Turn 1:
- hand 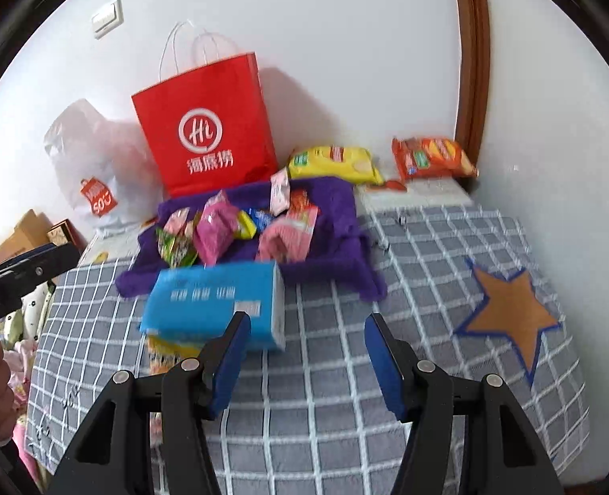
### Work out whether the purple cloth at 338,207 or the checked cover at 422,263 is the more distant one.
Farther: the purple cloth

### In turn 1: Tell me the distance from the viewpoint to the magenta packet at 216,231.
The depth is 32.6 centimetres.

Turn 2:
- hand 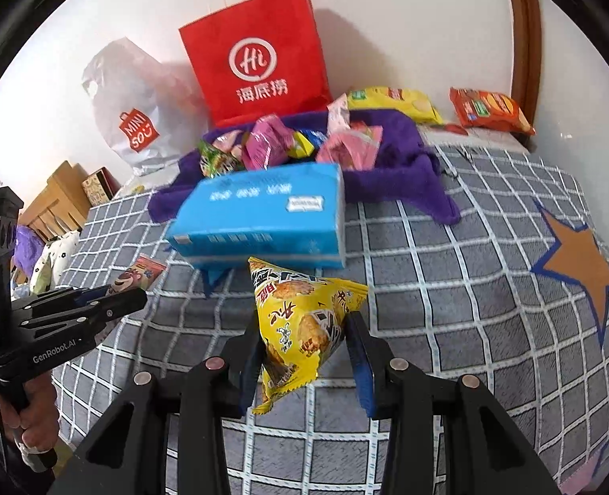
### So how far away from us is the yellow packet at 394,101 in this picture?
I'd estimate 36.7 centimetres.

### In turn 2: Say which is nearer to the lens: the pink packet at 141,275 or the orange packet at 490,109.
It's the pink packet.

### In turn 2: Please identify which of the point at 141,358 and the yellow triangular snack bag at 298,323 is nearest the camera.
I'd say the yellow triangular snack bag at 298,323.

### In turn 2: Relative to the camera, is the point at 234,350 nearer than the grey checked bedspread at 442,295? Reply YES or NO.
YES

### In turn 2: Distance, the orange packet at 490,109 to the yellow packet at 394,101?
Approximately 21.4 centimetres.

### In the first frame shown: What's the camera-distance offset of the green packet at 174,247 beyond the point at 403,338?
Estimated 9.1 centimetres.

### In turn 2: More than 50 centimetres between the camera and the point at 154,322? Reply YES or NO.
NO

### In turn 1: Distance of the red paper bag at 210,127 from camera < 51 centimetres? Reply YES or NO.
YES

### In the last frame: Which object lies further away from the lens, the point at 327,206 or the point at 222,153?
The point at 222,153 is more distant.

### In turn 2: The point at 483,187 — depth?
Somewhere near 23.6 centimetres.

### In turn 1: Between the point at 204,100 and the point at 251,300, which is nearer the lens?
Closer: the point at 251,300

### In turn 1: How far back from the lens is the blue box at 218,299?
Roughly 22.9 centimetres.

